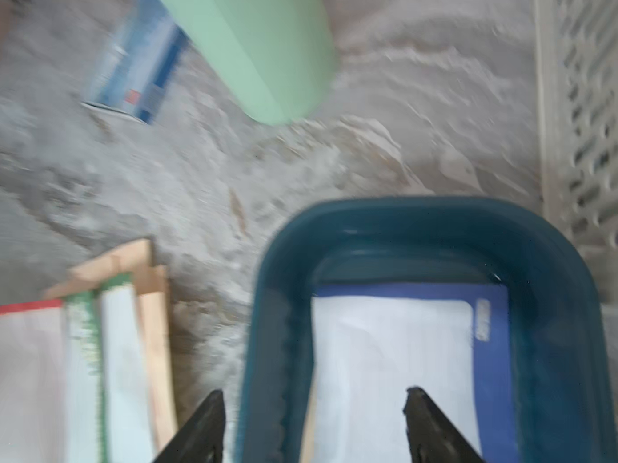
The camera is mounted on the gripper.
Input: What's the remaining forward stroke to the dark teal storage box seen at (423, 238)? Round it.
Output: 12 cm forward.
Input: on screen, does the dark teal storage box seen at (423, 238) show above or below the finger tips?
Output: Above.
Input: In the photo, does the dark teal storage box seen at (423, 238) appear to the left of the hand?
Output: no
